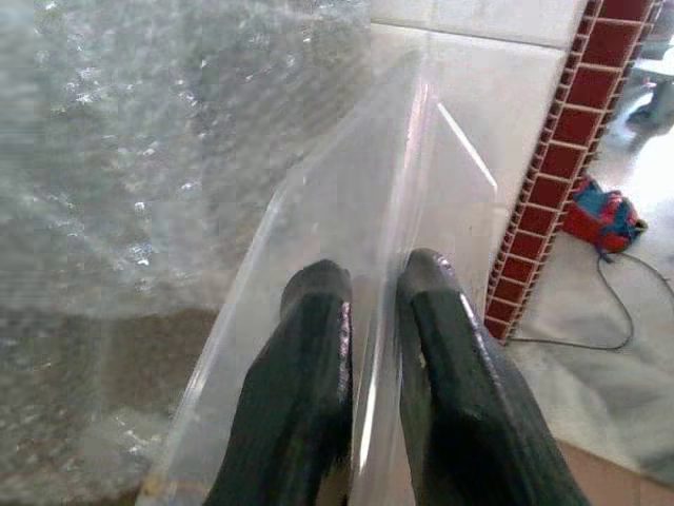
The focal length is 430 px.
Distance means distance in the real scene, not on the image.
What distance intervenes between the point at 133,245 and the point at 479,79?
1.703ft

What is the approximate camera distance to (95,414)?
9.27 inches

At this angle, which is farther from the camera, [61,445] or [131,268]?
[61,445]

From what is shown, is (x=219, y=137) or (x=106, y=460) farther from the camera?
(x=106, y=460)

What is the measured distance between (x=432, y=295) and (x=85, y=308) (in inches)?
6.59

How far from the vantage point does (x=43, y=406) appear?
8.36 inches

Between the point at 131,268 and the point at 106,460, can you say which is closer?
the point at 131,268

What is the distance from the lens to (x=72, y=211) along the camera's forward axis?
0.501 feet

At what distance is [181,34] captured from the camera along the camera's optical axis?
15.4 cm

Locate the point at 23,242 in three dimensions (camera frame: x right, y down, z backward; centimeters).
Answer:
(-11.0, -0.1, -14.9)

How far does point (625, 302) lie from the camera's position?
3.594 feet

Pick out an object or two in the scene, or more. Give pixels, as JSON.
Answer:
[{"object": "clear plastic fridge tray", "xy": [442, 179]}]

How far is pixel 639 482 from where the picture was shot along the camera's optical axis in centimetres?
81.7

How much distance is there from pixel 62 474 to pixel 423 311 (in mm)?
263

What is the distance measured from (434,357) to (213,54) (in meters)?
0.151

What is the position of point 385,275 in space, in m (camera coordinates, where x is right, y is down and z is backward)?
(0.011, 0.006, -0.095)

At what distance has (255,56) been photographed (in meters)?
0.183

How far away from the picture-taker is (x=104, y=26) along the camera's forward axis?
5.27 inches
